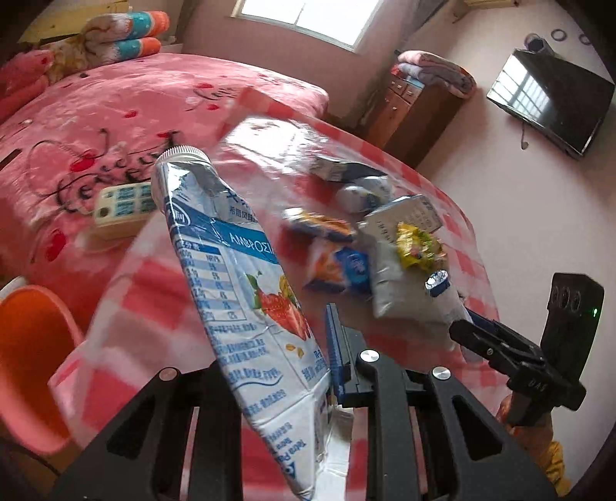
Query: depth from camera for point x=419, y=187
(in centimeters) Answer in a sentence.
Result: Measured from the camera, point x=419, y=187 is 49.9 centimeters away.
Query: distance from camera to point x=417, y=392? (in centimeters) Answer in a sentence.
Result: The distance between the lens and point x=417, y=392 is 6.2 centimeters.
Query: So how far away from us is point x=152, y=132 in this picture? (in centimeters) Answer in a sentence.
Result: The z-distance from the camera to point x=152, y=132 is 44.7 centimeters.
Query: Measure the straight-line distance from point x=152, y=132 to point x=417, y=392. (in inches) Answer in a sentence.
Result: Measured point to point, point x=152, y=132 and point x=417, y=392 are 26.2 inches apart.
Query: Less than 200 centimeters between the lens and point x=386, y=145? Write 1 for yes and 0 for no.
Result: 1
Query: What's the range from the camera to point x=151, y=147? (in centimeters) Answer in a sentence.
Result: The distance from the camera to point x=151, y=147 is 41.1 centimeters.
